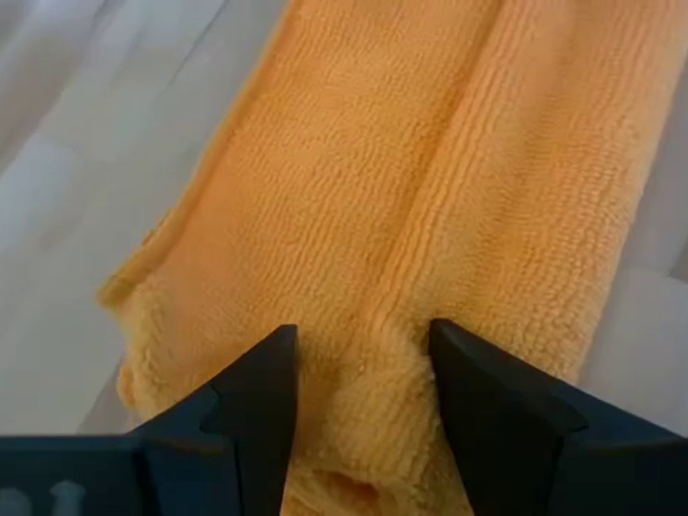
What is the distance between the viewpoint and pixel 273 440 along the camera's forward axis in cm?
7.6

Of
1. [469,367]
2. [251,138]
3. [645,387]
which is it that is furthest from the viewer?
[251,138]

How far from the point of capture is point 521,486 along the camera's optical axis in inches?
2.68

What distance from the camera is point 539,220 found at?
113 millimetres

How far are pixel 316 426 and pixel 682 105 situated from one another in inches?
5.21

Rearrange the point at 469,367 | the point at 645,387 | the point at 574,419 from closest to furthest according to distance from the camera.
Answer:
1. the point at 574,419
2. the point at 469,367
3. the point at 645,387

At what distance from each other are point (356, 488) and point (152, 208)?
10.7cm

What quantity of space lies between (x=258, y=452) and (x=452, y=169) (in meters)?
0.08

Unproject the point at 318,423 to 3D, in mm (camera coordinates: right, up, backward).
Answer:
(-6, -38, -105)

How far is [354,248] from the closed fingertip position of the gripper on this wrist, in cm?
2.6

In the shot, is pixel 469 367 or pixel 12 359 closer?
pixel 469 367

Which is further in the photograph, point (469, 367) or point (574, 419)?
point (469, 367)

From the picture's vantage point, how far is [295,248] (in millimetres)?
124

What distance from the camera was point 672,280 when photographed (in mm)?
119

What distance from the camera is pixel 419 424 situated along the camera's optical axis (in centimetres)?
10.0

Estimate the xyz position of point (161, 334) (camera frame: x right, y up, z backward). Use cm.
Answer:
(-4.9, -2.0, -12.1)

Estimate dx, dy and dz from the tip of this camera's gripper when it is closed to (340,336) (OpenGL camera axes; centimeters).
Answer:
(-0.5, 0.1, -0.5)

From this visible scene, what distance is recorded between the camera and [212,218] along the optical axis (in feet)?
0.43

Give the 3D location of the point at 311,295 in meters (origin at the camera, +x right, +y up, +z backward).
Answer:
(-0.008, -0.010, -0.119)

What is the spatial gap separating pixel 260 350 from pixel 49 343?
3.74 inches

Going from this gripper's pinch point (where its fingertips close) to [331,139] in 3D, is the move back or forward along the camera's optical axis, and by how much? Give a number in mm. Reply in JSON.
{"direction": "forward", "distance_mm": 23}

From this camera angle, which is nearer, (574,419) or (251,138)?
(574,419)

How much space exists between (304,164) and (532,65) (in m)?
0.07

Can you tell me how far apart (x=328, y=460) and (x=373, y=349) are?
26 mm

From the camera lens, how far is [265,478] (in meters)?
0.07

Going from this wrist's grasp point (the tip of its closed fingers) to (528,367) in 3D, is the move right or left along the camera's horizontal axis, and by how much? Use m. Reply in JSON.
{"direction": "right", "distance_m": 0.028}

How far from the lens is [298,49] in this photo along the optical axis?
144 millimetres
